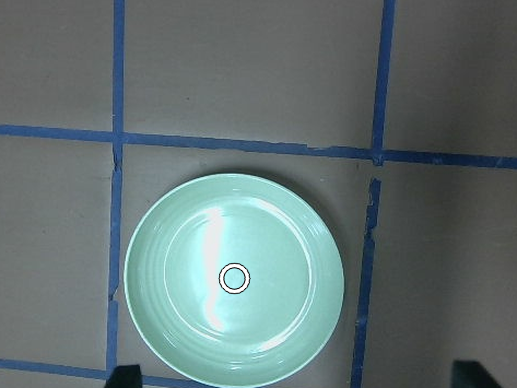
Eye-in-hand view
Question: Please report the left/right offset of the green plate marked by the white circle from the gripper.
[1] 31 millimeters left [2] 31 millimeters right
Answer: [1] 31 millimeters left

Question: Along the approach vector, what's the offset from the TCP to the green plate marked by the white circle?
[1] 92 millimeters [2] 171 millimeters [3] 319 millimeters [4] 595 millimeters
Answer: [3] 319 millimeters

